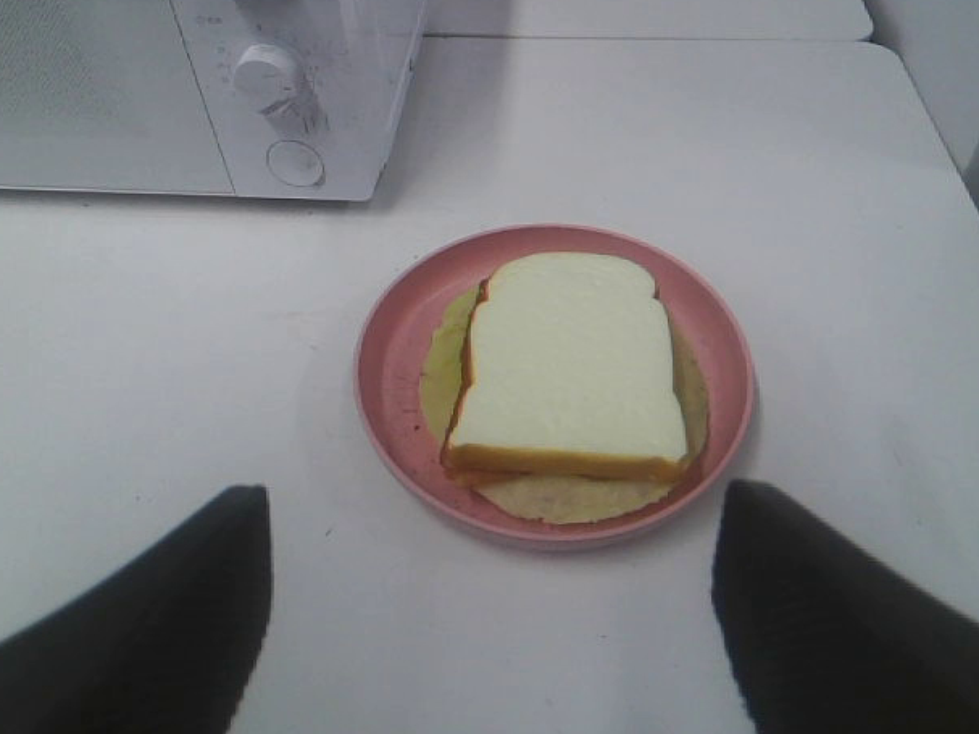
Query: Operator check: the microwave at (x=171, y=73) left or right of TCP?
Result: left
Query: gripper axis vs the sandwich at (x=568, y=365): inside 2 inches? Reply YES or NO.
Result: NO.
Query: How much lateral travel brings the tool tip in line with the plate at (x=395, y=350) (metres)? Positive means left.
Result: 0.049
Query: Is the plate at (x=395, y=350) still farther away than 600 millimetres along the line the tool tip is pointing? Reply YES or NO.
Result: NO.
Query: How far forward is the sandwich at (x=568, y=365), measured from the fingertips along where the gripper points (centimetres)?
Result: 26.3
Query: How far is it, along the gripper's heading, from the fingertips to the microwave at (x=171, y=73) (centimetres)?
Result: 40.2
